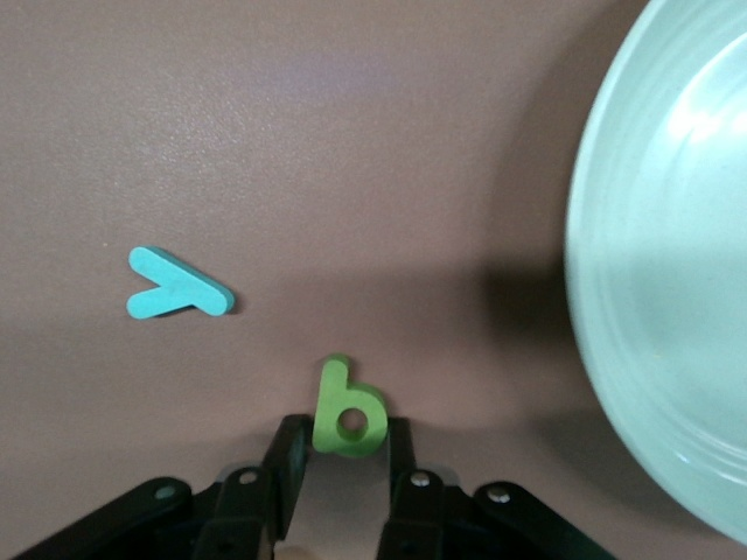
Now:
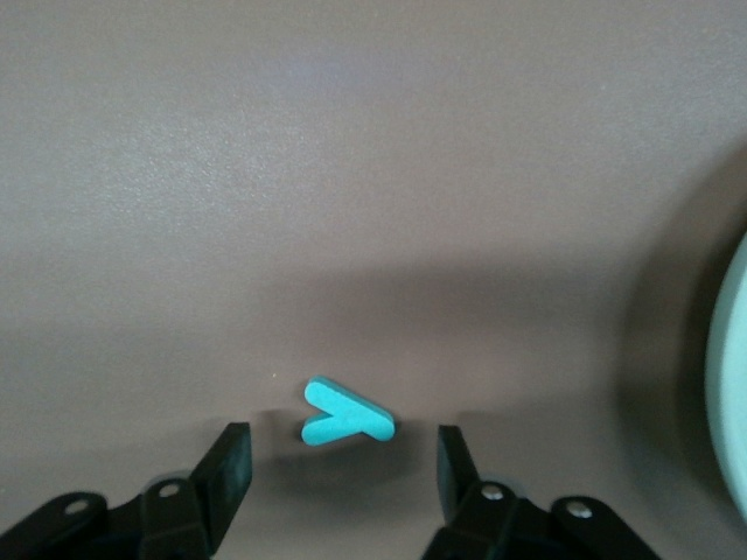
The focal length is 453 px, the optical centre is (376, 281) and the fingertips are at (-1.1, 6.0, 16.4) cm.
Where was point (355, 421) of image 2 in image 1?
[184, 293]
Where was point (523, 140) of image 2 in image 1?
out of view
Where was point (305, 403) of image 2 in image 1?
[130, 270]
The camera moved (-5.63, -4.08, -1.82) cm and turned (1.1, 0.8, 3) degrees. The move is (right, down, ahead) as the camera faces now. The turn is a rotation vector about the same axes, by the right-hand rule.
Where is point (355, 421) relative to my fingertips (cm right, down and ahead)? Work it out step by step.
Same point in image 1: (184, 293)
Lens distortion: small
Corrected for the turn = (184, 293) rotated by (-1.1, -0.8, -3) degrees = (177, 312)
Shift in x = 177 - 355 = -178 px
Pixels from centre = 177 - 376 = -199 px
Depth = (focal length × move right - pixels from centre × move ahead) / shift = (453 × (-5.63) - (-199) × (-1.82)) / (-178) = (-2550.39 - 362.18) / (-178) = -2912.57 / (-178) = 16.4 cm
Right of the camera = (x - centre x) × depth / focal length = (355 - 376) × 16.4 / 453 = -0.8 cm
Down from the camera = (y - centre y) × depth / focal length = (421 - 281) × 16.4 / 453 = 5.1 cm
Offset = (right, down, depth) - fingertips = (-0.8, 5.1, 16.4) - (-1.1, 6.0, 16.4) = (0.3, -0.9, 0.0) cm
Between the fingers? yes
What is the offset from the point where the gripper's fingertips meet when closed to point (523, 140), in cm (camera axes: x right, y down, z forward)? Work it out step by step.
Same point in image 1: out of view, so can't triangulate
Estimated depth ≈ 15.7 cm
Right of the camera = (x - centre x) × depth / focal length = (523 - 376) × 15.7 / 453 = 5.1 cm
Down from the camera = (y - centre y) × depth / focal length = (140 - 281) × 15.7 / 453 = -4.9 cm
Offset = (right, down, depth) - fingertips = (5.1, -4.9, 15.7) - (-1.1, 6.0, 16.4) = (6.2, -10.9, -0.7) cm
Between the fingers? no
